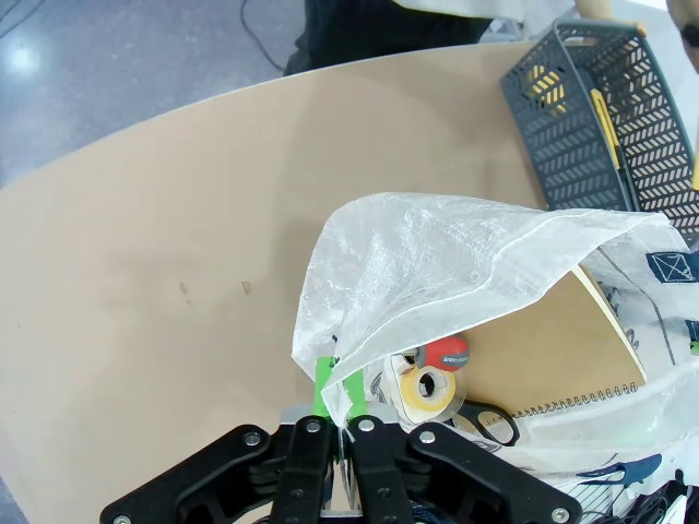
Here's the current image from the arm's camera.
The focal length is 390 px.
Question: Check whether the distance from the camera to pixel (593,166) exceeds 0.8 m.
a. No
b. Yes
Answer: a

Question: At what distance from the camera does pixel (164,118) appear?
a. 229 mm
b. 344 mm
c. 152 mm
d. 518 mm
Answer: b

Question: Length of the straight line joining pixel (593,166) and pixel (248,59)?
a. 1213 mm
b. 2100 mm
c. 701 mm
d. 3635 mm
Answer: a

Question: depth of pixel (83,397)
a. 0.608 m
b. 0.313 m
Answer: b

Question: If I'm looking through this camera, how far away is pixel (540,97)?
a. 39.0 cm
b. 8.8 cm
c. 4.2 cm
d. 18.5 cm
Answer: a

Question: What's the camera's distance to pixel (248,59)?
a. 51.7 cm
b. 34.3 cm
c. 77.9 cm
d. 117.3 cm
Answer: d

